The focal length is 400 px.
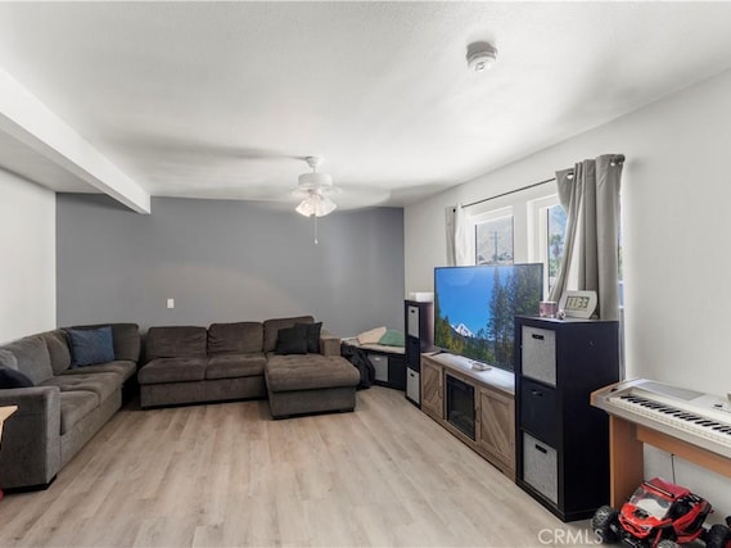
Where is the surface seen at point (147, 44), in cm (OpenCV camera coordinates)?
(-95, -100, 169)

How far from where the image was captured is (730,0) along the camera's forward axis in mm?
1532

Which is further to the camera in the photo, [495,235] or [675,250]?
[495,235]

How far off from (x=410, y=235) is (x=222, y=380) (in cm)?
317

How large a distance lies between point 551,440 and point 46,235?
5.32 meters

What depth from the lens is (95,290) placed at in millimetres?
4727

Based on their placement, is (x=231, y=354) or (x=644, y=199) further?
(x=231, y=354)

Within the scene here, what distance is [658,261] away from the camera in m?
2.41

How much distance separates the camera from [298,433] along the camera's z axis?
11.6ft

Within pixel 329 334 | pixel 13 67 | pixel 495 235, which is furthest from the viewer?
pixel 329 334

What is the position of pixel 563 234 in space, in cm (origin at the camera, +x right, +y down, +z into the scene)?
(158, -32, 324)

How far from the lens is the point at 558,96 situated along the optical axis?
7.60 feet

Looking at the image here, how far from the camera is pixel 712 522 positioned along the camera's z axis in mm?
2146

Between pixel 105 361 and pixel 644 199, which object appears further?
pixel 105 361

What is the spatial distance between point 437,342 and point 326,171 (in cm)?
204

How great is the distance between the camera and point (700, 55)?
6.29 ft

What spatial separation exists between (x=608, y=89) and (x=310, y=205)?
217 centimetres

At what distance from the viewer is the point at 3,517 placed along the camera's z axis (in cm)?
223

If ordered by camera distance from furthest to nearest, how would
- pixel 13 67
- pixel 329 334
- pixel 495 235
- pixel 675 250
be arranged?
pixel 329 334 → pixel 495 235 → pixel 675 250 → pixel 13 67

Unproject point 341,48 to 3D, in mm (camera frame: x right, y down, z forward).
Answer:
(-111, -1008, 1763)

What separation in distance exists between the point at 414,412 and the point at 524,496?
1.64 metres

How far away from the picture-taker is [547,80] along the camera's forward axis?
2113 mm

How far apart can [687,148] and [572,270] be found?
101 centimetres
